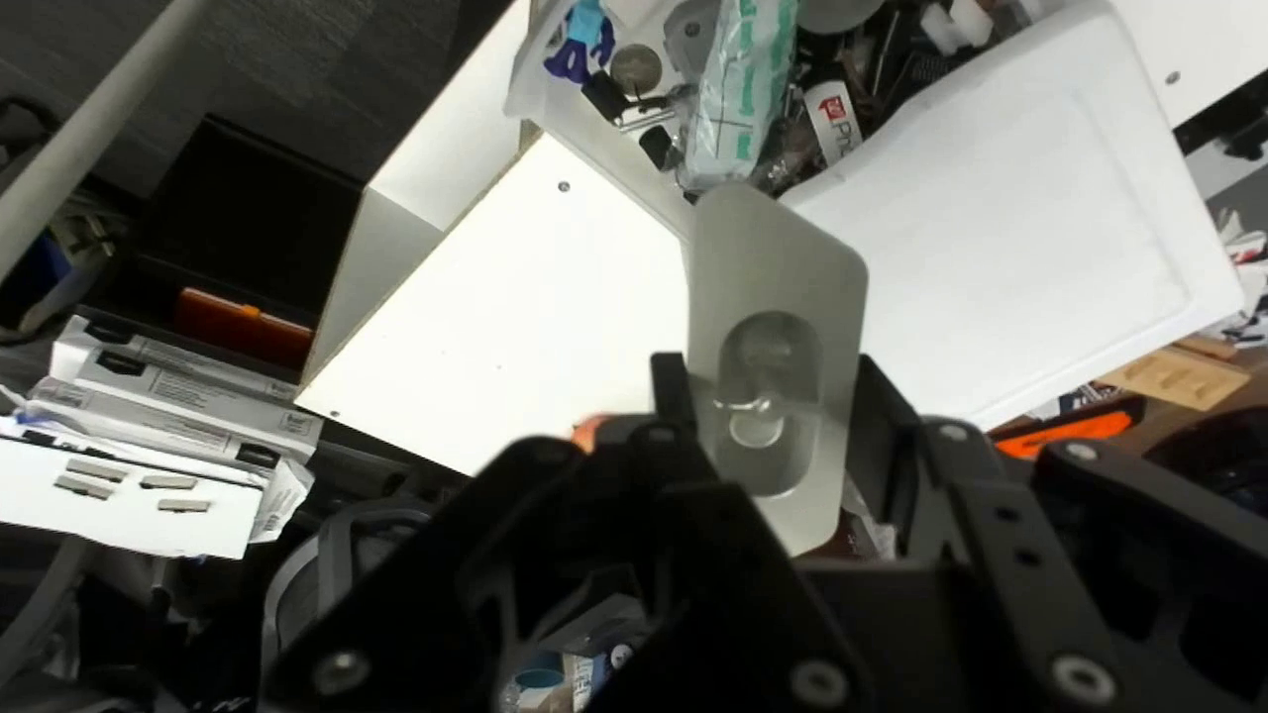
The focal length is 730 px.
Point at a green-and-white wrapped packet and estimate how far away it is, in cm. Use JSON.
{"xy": [744, 88], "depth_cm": 25.8}
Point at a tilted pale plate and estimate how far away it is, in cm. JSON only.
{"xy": [777, 267], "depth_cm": 15.8}
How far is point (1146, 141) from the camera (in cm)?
26.5
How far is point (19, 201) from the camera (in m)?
0.572
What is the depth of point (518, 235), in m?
0.489
